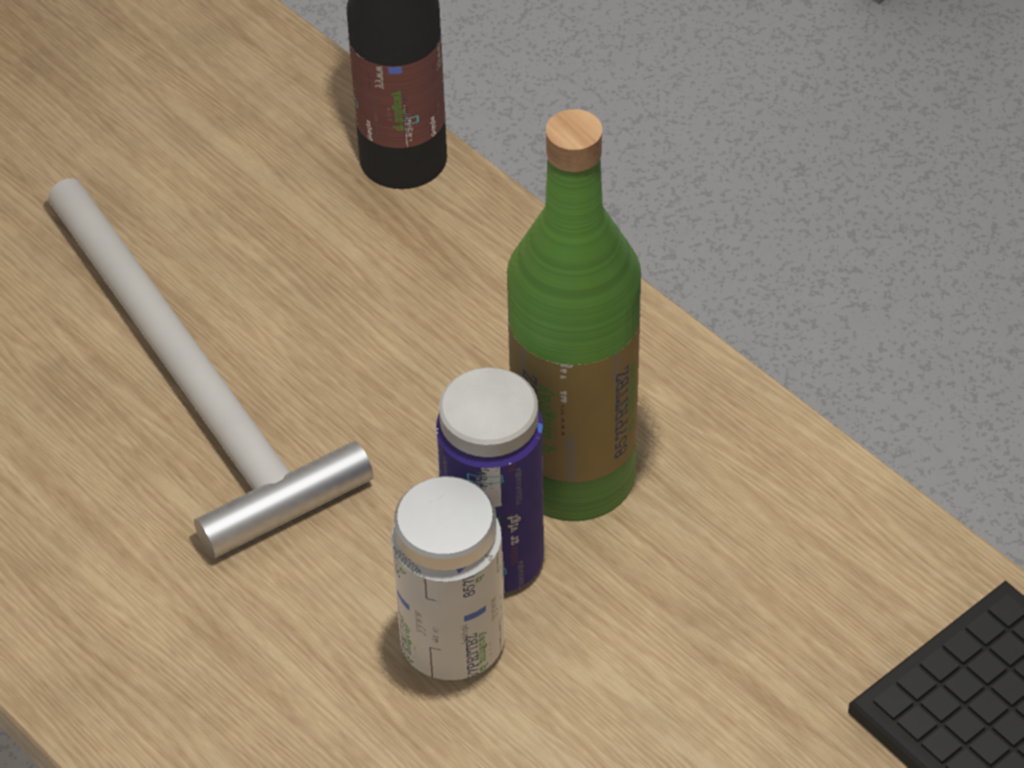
So is the jar near (x=448, y=578) further from the camera than 0.8 meters, would you say? Answer: yes
From where the camera is, is the hammer near (x=209, y=394) the more distant one compared to the spot at (x=694, y=237)? Answer: no
Which is the more faraway one, the spot at (x=59, y=204) or the bottle near (x=578, y=328)? Answer: the spot at (x=59, y=204)
Does the spot at (x=617, y=403) appear closer to the camera than the spot at (x=125, y=70) in this picture? Answer: yes
Give an estimate of the distance between the jar near (x=448, y=578) and the bottle near (x=578, y=328). (in m) Answer: 0.16 meters
How far back from the lens is the spot at (x=976, y=757)? (in m) Answer: 1.53 meters
dist the hammer near (x=209, y=394) to the spot at (x=617, y=403)? (in m) Answer: 0.27 meters
